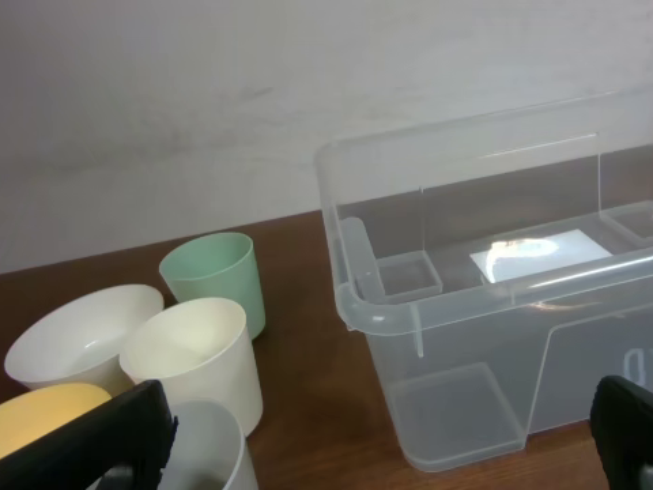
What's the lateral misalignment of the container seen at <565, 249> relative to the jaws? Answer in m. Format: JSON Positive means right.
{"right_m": 0.178}
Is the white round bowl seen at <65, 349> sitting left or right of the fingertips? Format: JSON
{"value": "left"}
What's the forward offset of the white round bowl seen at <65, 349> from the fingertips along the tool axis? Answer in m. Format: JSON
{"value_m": 0.244}
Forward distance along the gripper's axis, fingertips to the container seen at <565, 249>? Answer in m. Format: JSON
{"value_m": 0.325}
